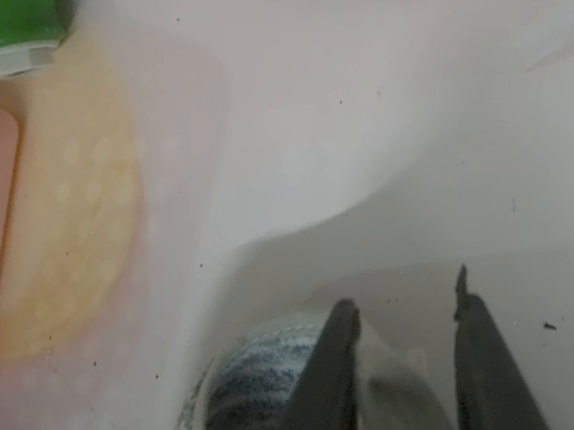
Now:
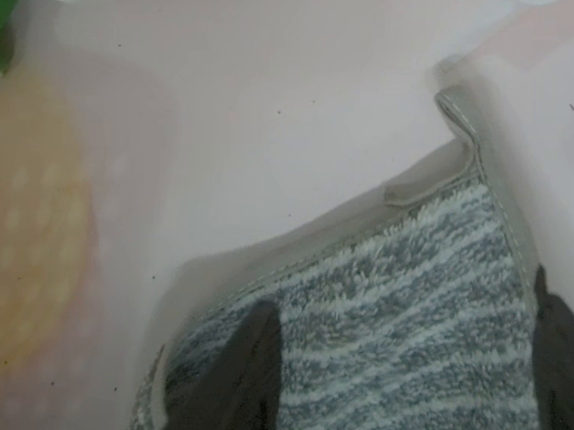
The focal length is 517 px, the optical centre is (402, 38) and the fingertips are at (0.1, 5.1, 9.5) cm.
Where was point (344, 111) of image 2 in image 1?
[411, 105]
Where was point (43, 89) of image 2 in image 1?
[99, 60]
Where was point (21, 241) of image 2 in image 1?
[71, 216]
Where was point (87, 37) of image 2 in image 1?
[145, 8]
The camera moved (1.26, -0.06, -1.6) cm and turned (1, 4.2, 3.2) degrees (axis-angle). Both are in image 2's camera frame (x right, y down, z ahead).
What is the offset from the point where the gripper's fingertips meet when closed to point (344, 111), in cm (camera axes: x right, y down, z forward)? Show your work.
Match in image 1: (411, 105)
Lens distortion: small
Without the rotation = (411, 105) rotated by (-1, -4.2, -3.2) degrees = (377, 115)
Parallax in x = 377 − 344 = 33 px
Pixels from centre = 377 − 402 = -25 px
Depth = (focal length × move right − pixels from centre × move ahead) ÷ parallax = (517 × 1.26 − (-25) × (-1.6)) ÷ 33 = (651.42 − 40) ÷ 33 = 611.42 ÷ 33 = 18.5 cm
Right of the camera ≈ -2.1 cm
Down from the camera ≈ 2.4 cm
From the fingertips = (right, down, depth) − fingertips = (-2.1, 2.4, 18.5) − (0.1, 5.1, 9.5) = (-2.2, -2.7, 9.0) cm
Is that point where the fingertips would close? no
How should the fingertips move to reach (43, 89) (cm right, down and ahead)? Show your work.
Match in image 1: (99, 60)
Lens distortion: small
Without the rotation = (99, 60) rotated by (-1, -4.2, -3.2) degrees = (47, 89)
Parallax in x = 47 − 43 = 4 px, too small to triangulate
Depth ≈ 19.0 cm
Right of the camera ≈ -13.2 cm
Down from the camera ≈ 1.7 cm
From the fingertips = (right, down, depth) − fingertips = (-13.2, 1.7, 19.0) − (0.1, 5.1, 9.5) = (-13.3, -3.4, 9.5) cm
Is that point where the fingertips would close? no
